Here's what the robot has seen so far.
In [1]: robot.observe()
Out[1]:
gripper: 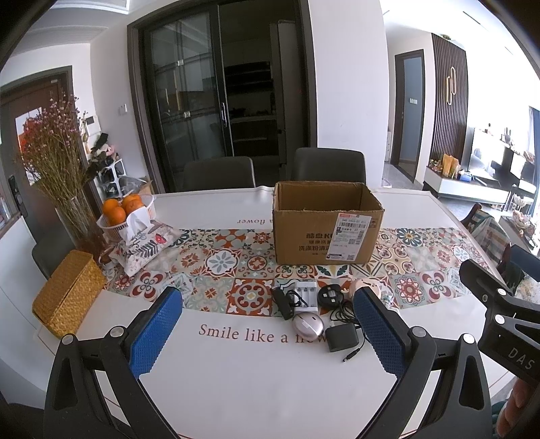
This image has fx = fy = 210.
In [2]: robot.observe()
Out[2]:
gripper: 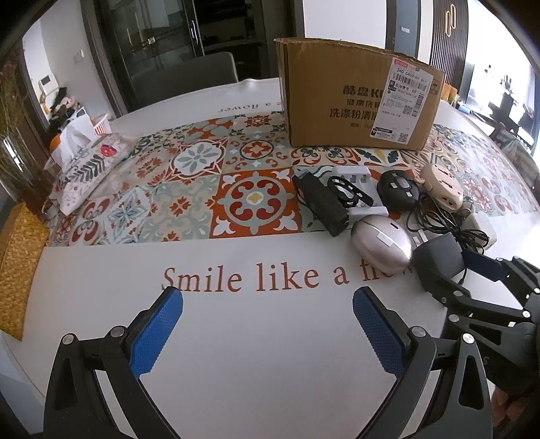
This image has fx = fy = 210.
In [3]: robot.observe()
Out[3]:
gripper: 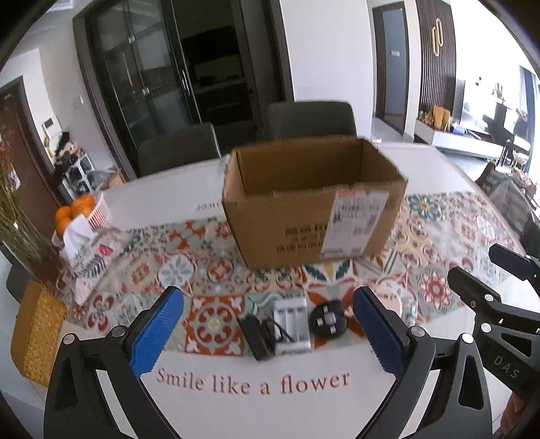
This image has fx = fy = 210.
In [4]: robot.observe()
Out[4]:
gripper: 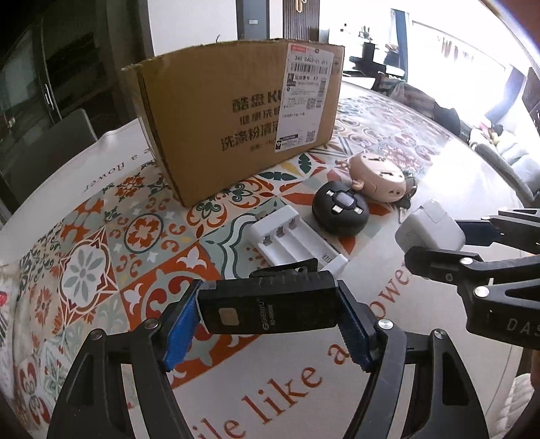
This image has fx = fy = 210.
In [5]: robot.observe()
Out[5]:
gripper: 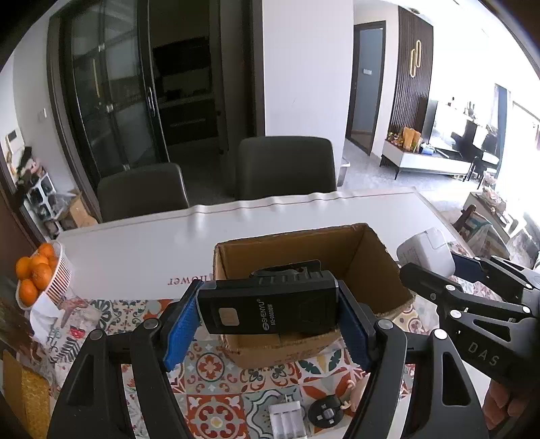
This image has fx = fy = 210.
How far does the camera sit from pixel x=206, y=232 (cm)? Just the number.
51.5
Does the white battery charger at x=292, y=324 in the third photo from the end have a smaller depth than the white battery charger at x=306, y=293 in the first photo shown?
yes
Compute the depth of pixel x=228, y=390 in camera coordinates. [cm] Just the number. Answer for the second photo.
12.4
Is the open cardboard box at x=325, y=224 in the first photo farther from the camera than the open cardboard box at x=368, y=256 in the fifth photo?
yes
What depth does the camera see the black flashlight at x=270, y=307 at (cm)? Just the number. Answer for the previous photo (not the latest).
9.3
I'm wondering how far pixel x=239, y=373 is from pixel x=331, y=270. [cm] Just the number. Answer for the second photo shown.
11.6
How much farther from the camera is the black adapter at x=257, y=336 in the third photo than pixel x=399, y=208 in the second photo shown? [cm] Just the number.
4.9
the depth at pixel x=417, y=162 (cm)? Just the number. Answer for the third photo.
51.6
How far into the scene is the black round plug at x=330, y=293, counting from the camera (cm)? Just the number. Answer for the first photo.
38.3
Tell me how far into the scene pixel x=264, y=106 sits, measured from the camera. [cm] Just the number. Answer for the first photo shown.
300.4
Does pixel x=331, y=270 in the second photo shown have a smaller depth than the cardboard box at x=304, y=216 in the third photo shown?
yes
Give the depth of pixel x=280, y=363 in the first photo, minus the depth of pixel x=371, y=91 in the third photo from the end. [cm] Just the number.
-82.2
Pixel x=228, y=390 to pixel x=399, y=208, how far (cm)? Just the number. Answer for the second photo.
23.6
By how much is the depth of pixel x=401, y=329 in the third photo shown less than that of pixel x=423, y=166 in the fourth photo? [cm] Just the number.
20.3
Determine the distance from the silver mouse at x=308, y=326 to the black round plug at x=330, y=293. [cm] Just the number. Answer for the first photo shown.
8.5
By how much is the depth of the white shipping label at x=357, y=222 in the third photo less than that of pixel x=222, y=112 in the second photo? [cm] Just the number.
13.4
